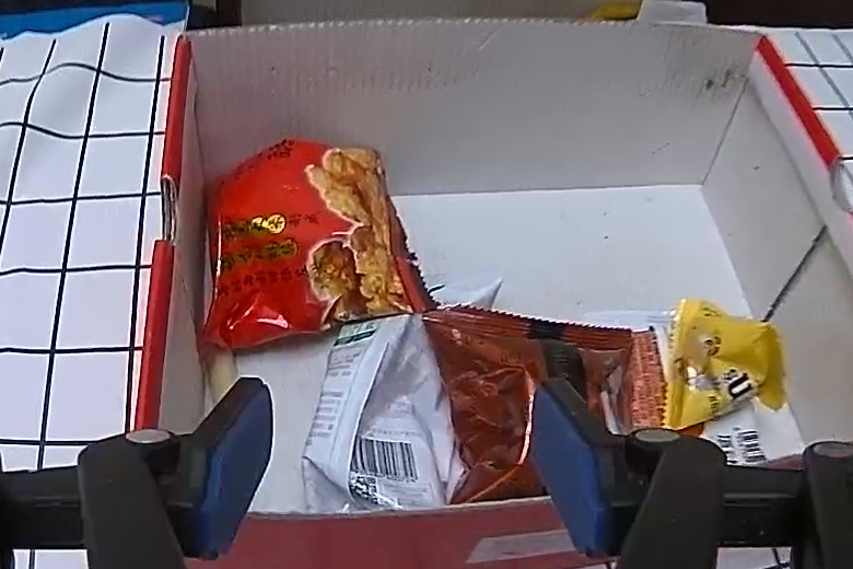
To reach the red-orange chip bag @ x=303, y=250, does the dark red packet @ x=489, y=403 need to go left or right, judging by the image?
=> Left.
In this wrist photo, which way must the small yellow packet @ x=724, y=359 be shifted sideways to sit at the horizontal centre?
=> Left.
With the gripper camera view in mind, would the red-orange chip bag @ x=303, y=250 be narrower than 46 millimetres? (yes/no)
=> No.
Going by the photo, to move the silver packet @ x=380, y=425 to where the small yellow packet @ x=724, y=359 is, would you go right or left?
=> Right.
